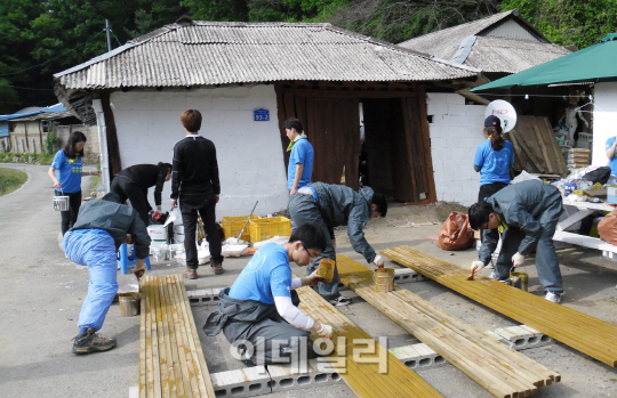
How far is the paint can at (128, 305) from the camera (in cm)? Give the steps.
Opposite edges: (128, 291), (128, 316)
Actual size ≈ 23.8 cm
Size in the image = 316 - 291 = 25 px
Focal length ≈ 490 px
Depth = focal length * actual size / size in the image = 490 * 23.8 / 25 = 466.5 cm
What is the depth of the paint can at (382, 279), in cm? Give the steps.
Opposite edges: (384, 267), (384, 292)
Actual size ≈ 24.6 cm
Size in the image = 292 - 267 = 25 px
Depth = focal length * actual size / size in the image = 490 * 24.6 / 25 = 482.2 cm
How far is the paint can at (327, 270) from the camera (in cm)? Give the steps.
Opposite edges: (326, 258), (326, 282)
Actual size ≈ 18.8 cm
Size in the image = 282 - 258 = 24 px
Depth = focal length * actual size / size in the image = 490 * 18.8 / 24 = 383.8 cm
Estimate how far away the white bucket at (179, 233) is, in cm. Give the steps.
Opposite edges: (178, 224), (179, 243)
Actual size ≈ 29.0 cm
Size in the image = sqrt((179 - 178)^2 + (243 - 224)^2) = 19 px
Depth = focal length * actual size / size in the image = 490 * 29.0 / 19 = 747.9 cm
